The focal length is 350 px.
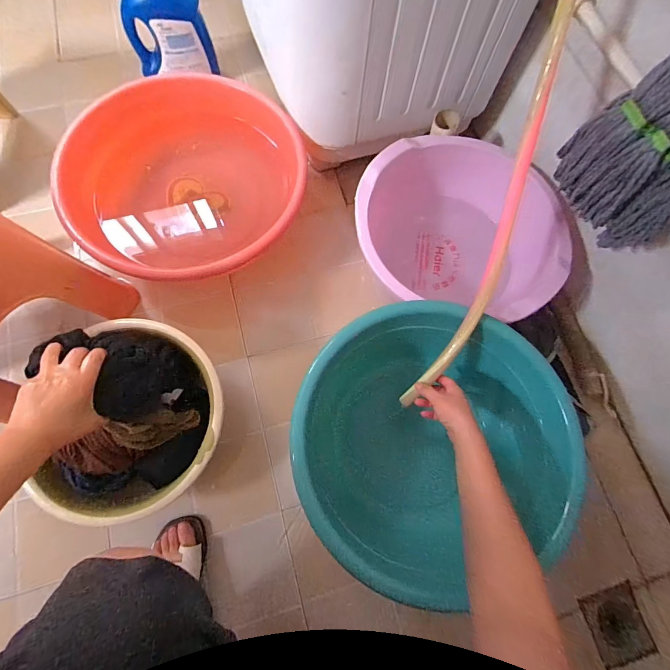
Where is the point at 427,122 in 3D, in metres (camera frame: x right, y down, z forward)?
(0.192, -0.440, 0.729)

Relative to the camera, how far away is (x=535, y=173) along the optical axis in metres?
0.691

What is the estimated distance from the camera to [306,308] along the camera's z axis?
0.834 m

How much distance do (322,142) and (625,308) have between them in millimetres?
683

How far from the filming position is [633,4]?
503mm

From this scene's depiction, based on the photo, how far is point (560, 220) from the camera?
65.0 cm

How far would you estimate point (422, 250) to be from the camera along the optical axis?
0.799 m

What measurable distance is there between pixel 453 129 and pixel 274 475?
0.770 meters

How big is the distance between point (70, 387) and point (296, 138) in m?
0.562

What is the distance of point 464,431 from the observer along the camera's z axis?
0.486 m

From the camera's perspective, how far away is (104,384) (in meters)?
0.511

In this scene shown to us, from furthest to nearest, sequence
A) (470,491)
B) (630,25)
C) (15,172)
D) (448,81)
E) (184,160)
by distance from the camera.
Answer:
1. (15,172)
2. (184,160)
3. (448,81)
4. (630,25)
5. (470,491)

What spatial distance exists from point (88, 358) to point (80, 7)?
118.0 cm

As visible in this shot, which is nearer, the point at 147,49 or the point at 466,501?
the point at 466,501

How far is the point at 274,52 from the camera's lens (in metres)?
0.681

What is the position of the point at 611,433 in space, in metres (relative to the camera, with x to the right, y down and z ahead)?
(0.580, 0.206, 0.738)

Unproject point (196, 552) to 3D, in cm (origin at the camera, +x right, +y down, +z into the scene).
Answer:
(-23.9, 37.5, 60.5)

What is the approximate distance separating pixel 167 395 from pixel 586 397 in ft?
2.674

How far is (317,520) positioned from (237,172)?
0.720 metres

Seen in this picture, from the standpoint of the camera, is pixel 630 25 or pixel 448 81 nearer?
pixel 630 25

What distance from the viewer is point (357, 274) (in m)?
0.810

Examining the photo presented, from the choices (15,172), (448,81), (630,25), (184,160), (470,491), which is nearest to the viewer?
(470,491)

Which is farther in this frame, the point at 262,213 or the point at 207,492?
the point at 262,213
